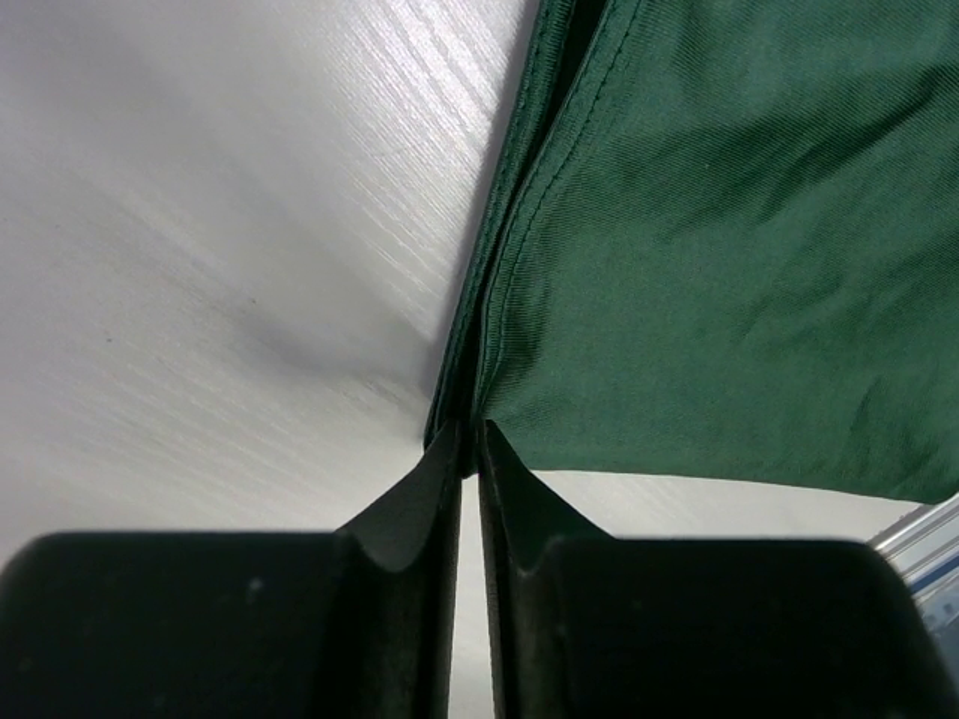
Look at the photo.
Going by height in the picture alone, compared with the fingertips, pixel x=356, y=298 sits higher.
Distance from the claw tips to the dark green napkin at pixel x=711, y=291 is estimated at 0.078 meters.
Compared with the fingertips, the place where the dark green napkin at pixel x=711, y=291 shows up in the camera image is higher.
